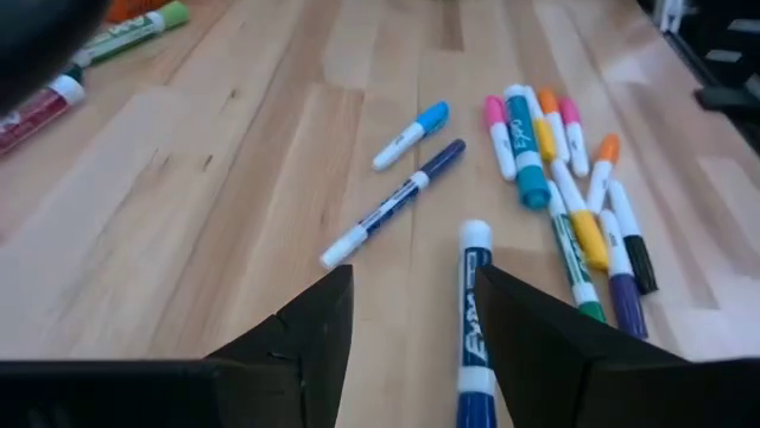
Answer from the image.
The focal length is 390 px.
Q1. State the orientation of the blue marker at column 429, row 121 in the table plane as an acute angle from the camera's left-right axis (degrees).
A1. 48

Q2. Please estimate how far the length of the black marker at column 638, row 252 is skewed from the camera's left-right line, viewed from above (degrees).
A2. 81

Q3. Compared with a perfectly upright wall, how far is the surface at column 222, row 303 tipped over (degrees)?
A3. 90

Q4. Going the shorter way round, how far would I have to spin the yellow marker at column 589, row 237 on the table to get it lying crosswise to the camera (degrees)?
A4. 89

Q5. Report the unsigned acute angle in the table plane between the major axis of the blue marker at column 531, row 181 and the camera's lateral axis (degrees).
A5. 87

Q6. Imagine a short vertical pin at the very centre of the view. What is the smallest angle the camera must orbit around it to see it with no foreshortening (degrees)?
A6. 51

